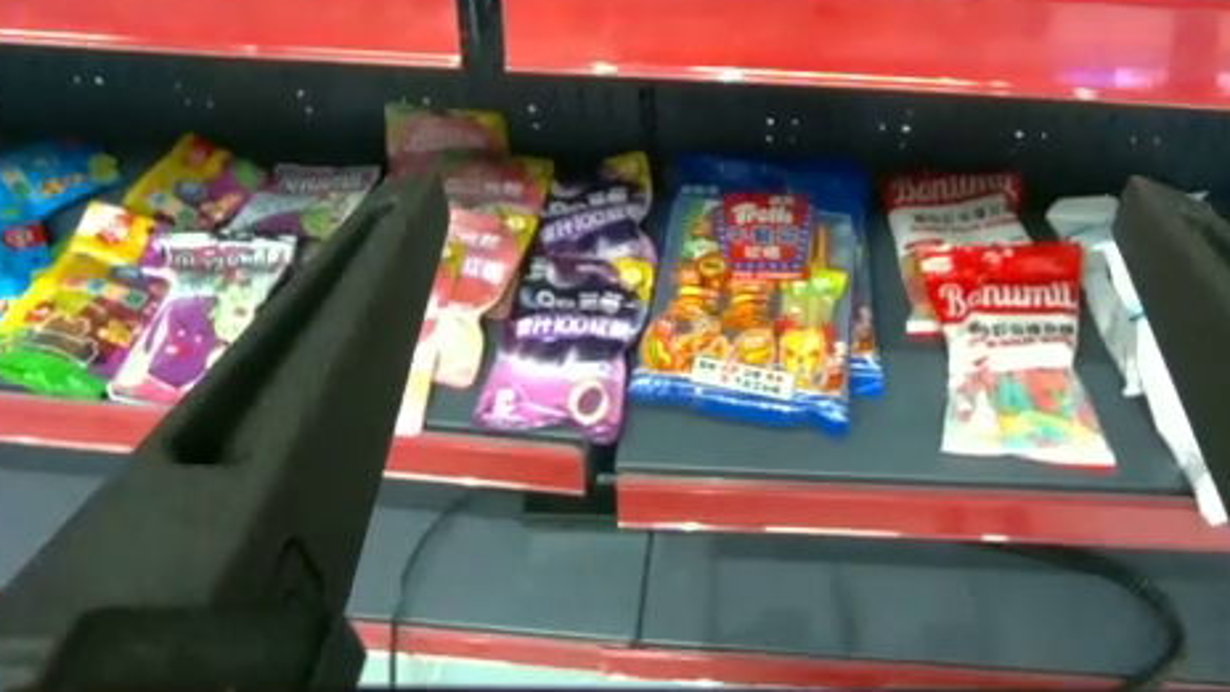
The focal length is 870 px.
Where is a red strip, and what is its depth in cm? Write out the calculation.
Location: (1122, 520)
Edge pixels: (617, 500), (1211, 525)
Size in pixels = √((1211 − 617)² + (525 − 500)²) = 595 px
True size ≈ 37.5 cm
Depth = focal length × true size ÷ size in pixels = 870 × 37.5 ÷ 595 = 54.8 cm
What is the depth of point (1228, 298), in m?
0.100
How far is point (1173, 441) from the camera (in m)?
0.555
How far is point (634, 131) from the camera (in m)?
0.686
